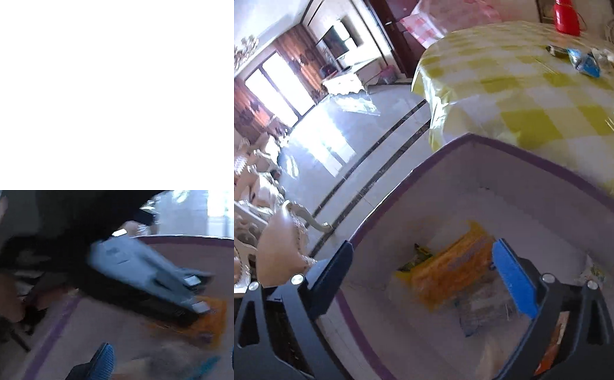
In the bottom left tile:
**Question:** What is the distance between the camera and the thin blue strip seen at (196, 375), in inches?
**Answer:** 9.0 in.

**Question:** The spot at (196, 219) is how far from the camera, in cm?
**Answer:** The camera is 207.0 cm from the spot at (196, 219).

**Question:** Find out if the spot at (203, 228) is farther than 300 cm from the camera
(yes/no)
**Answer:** no

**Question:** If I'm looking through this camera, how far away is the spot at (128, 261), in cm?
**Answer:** It's roughly 12.6 cm from the lens.

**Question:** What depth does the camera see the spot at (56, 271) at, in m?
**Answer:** I'd estimate 0.111 m.

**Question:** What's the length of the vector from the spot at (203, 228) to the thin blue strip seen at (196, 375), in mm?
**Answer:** Roughly 1941 mm in a straight line.

